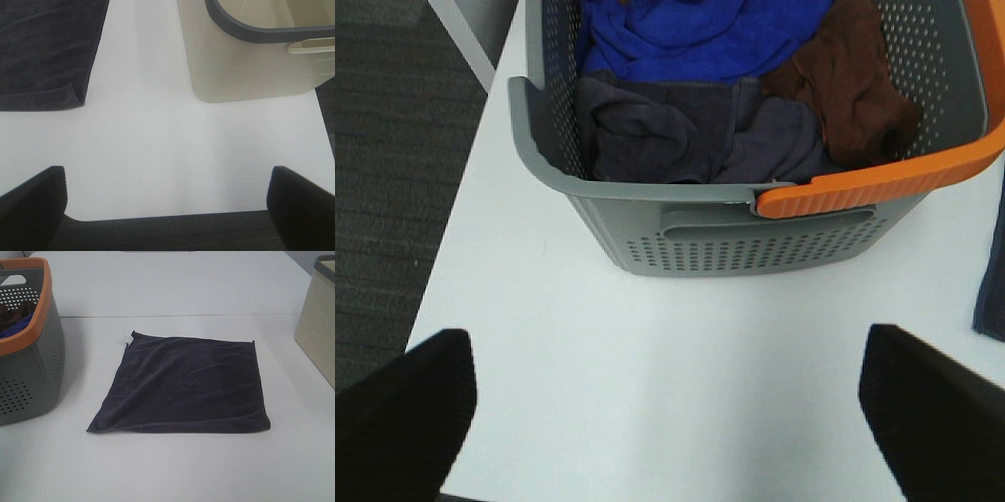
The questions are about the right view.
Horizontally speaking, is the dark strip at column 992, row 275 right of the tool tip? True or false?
True
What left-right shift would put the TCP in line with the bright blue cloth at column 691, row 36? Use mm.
27 to the right
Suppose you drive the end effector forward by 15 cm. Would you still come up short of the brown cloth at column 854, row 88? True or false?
True
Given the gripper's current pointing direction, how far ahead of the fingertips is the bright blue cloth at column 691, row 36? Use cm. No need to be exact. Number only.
39
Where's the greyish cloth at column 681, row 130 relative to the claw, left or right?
right
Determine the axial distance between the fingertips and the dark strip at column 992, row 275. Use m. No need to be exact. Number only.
0.27
